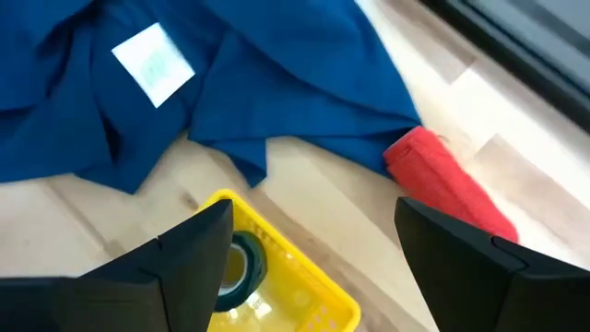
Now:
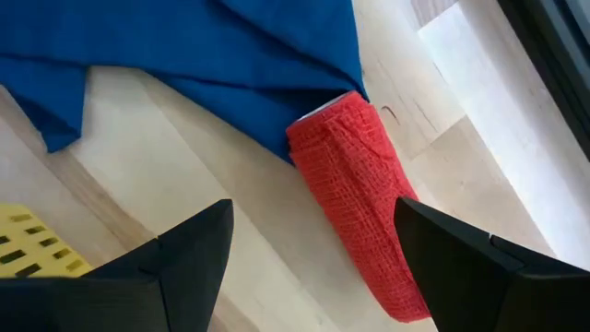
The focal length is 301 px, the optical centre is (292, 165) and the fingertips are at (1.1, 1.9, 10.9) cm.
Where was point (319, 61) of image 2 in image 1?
[392, 114]
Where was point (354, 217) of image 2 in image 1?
[437, 194]
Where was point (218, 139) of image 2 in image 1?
[341, 170]
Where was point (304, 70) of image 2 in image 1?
[384, 121]
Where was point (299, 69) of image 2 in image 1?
[381, 121]
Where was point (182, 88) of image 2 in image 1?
[318, 142]
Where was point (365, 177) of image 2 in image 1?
[438, 169]
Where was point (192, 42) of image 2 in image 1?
[319, 117]
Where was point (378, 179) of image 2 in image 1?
[446, 168]
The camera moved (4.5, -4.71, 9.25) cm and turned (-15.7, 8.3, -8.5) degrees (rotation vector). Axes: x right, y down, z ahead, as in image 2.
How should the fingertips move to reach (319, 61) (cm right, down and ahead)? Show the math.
Same point in image 1: (392, 114)
Lens distortion: small
With the camera's turn undone = (392, 114) rotated by (15.7, -8.3, 8.5) degrees = (364, 40)
Shift in x = 364 - 319 = 45 px
Pixels from centre = 364 - 292 = 72 px
Depth = (focal length * move right - pixels from centre * move ahead) / shift = (301 * 4.5 - 72 * 9.25) / 45 = (1354.5 - 666) / 45 = 688.5 / 45 = 15.3 cm
Right of the camera = (x - centre x) * depth / focal length = (319 - 292) * 15.3 / 301 = 1.4 cm
Down from the camera = (y - centre y) * depth / focal length = (61 - 165) * 15.3 / 301 = -5.3 cm
From the fingertips = (right, down, depth) - fingertips = (1.4, -5.3, 15.3) - (1.1, 1.9, 10.9) = (0.3, -7.2, 4.4) cm
Between the fingers? no
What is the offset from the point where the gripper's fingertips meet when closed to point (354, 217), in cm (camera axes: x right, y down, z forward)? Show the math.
Same point in image 1: (437, 194)
Lens distortion: small
With the camera's turn undone = (437, 194) rotated by (15.7, -8.3, 8.5) degrees = (387, 129)
Shift in y = 129 - 217 = -88 px
Pixels from centre = 129 - 165 = -36 px
Depth = (focal length * move down - pixels from centre * move ahead) / shift = (301 * (-4.71) - (-36) * 9.25) / (-88) = (-1417.71 - (-333)) / (-88) = -1084.71 / (-88) = 12.3 cm
Right of the camera = (x - centre x) * depth / focal length = (354 - 292) * 12.3 / 301 = 2.5 cm
Down from the camera = (y - centre y) * depth / focal length = (217 - 165) * 12.3 / 301 = 2.1 cm
From the fingertips = (right, down, depth) - fingertips = (2.5, 2.1, 12.3) - (1.1, 1.9, 10.9) = (1.4, 0.2, 1.4) cm
Between the fingers? maybe
